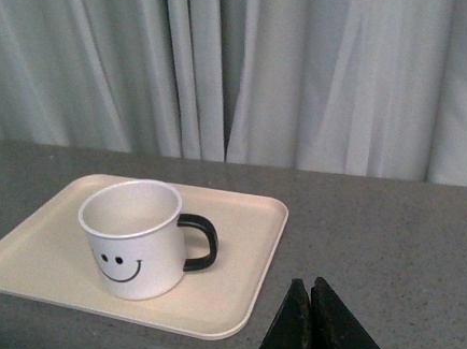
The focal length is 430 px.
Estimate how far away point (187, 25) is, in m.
0.554
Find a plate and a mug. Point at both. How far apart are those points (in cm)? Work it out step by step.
Plate: at (243, 256), depth ≈ 48.4 cm
Mug: at (136, 238), depth ≈ 37.4 cm
Offset across the image ≈ 9.1 cm
Depth offset = 48.4 − 37.4 = 11.0 cm
Straight-line distance = √(offset across the image² + depth offset²) = √(9.1² + 11.0²) = 14.3 cm
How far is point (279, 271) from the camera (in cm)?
46.2
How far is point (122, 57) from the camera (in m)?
0.633
